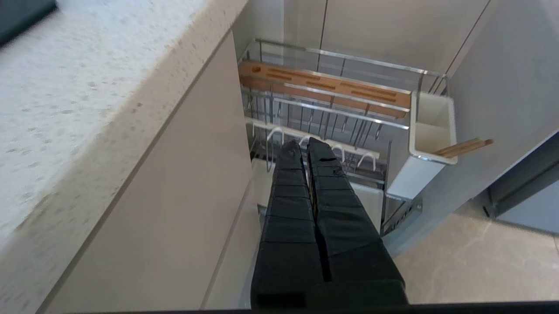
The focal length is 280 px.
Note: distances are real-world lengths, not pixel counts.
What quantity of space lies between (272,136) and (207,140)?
0.31m

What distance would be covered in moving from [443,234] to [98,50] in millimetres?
1041

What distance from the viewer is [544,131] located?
31.7 cm

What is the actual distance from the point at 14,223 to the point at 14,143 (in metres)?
0.05

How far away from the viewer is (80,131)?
14.4 cm

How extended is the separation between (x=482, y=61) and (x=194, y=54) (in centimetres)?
52.4

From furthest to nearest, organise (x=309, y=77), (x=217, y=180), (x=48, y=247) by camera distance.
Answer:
(x=309, y=77) → (x=217, y=180) → (x=48, y=247)

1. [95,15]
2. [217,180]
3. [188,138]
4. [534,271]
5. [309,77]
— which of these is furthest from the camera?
[534,271]

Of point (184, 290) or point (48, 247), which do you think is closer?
point (48, 247)

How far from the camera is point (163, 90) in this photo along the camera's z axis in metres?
0.19

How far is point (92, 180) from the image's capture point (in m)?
0.15

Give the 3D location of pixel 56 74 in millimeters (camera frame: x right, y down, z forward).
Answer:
(-132, -53, 167)

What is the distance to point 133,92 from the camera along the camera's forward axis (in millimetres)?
163

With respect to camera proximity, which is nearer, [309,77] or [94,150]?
[94,150]

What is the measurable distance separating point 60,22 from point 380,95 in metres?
0.50

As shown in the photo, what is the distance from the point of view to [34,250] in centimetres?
12.6

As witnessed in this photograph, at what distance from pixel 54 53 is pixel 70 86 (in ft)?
0.12

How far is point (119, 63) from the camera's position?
0.569 ft

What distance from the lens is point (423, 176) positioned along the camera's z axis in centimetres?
51.9

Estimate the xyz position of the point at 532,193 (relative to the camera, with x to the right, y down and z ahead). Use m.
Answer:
(0.745, 0.088, 0.814)

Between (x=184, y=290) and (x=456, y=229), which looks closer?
(x=184, y=290)

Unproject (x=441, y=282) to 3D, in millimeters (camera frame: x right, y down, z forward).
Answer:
(496, 364, 850)

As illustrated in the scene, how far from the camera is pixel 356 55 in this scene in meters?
0.70
